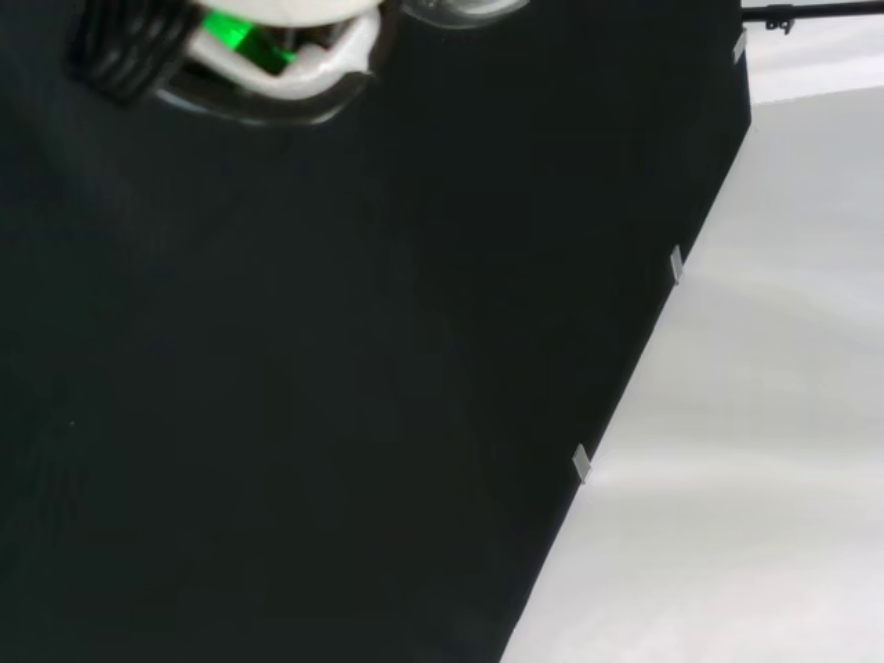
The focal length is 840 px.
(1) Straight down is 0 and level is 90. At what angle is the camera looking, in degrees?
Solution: 57 deg
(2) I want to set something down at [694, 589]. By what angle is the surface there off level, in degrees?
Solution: 89 deg
